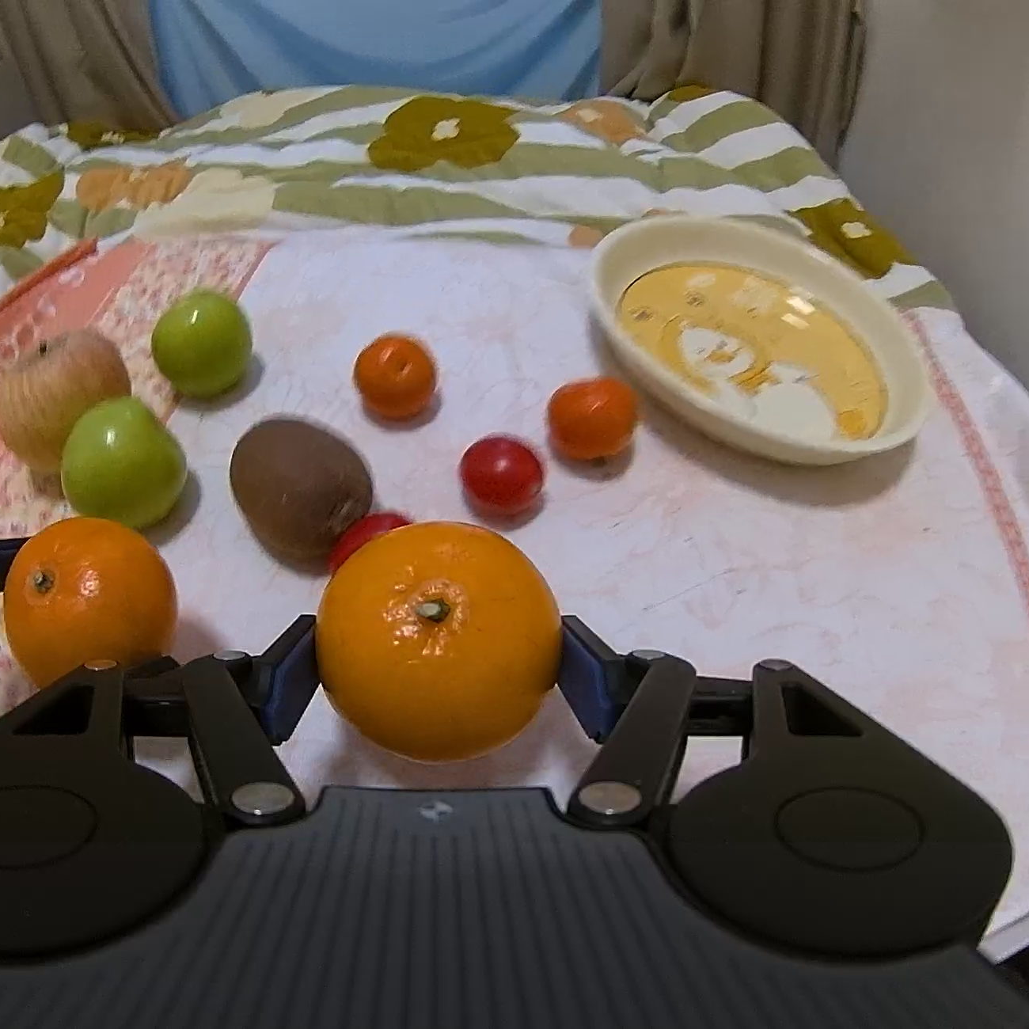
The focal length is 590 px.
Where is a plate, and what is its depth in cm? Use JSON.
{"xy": [739, 327], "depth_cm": 29.4}
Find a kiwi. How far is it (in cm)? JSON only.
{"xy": [299, 484], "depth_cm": 20.7}
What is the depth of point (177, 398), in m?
0.290
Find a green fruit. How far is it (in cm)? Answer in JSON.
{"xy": [123, 469], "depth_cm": 21.1}
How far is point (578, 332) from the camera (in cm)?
29.9
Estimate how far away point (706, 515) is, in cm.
22.7
